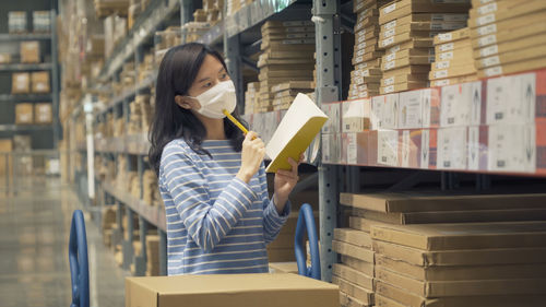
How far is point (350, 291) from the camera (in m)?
2.48
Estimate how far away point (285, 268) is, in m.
3.42
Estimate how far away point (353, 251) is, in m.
2.51
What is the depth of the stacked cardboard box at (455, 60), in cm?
193.4
